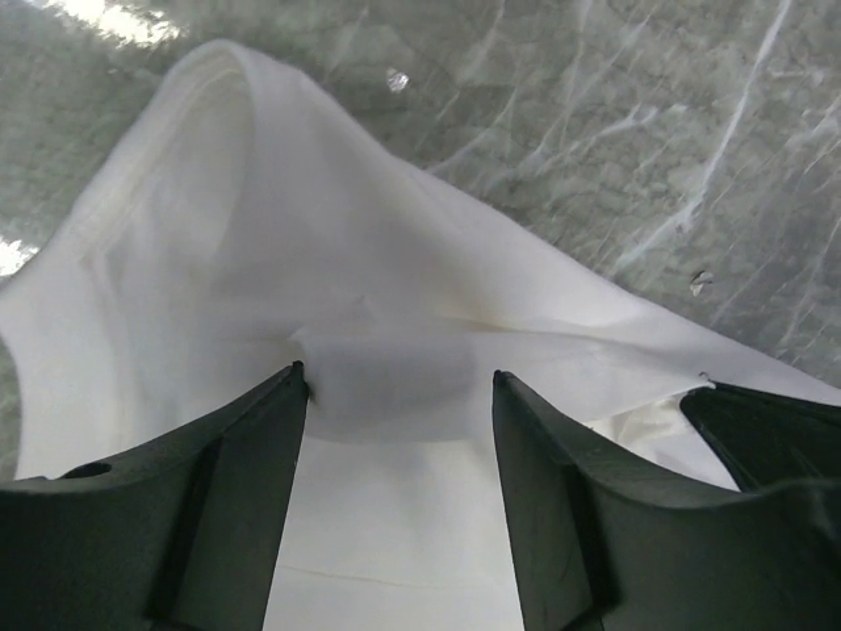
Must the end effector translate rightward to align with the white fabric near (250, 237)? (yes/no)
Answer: No
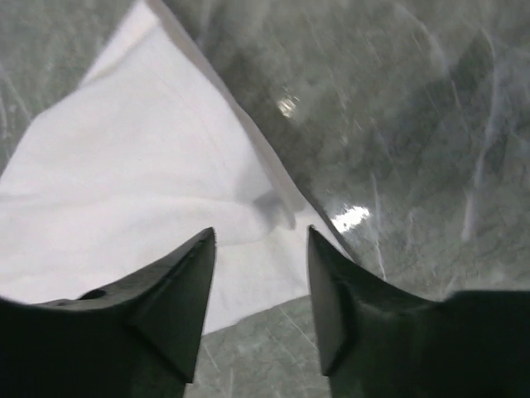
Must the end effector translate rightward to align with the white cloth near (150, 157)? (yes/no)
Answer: No
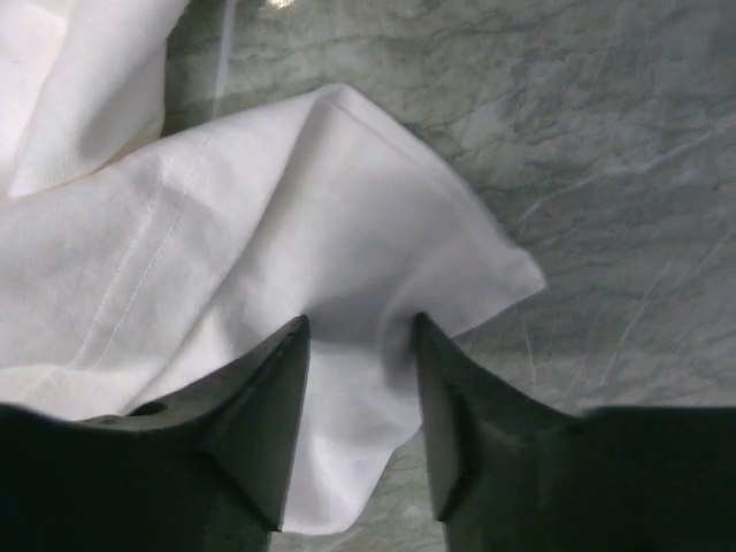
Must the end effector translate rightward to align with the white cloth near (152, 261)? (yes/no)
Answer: No
